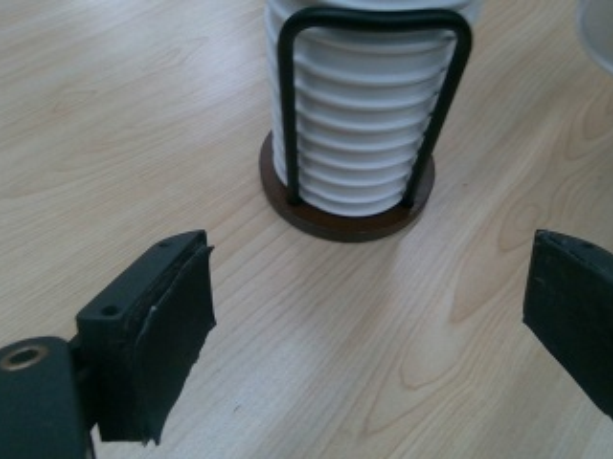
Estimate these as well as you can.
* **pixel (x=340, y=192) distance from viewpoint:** 8.5 in
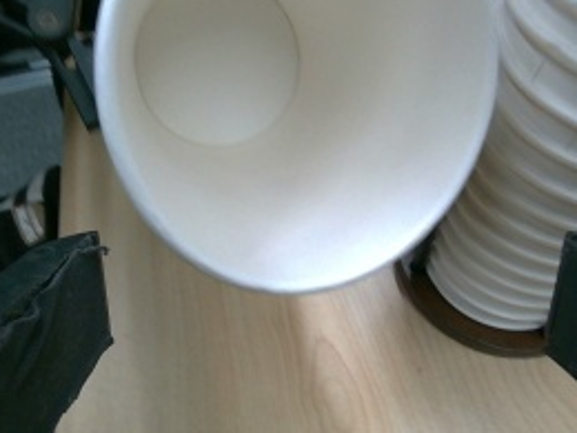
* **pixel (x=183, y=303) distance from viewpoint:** 9.9 in
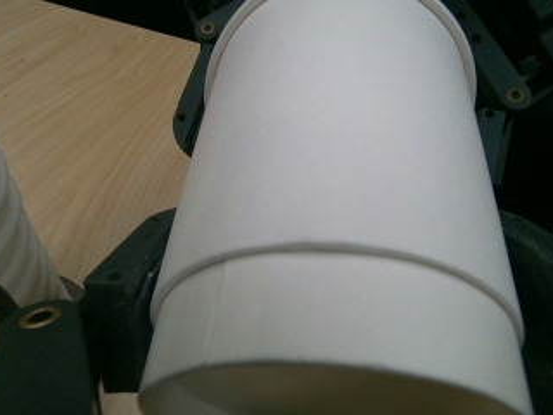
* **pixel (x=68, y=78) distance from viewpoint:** 15.2 in
